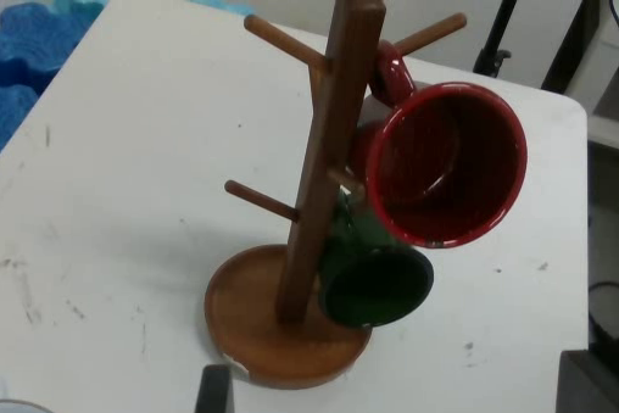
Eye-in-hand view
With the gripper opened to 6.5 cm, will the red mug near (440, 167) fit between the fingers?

nope

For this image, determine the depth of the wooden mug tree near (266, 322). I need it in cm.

63.0

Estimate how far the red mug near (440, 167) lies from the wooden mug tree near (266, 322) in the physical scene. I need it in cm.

19.9

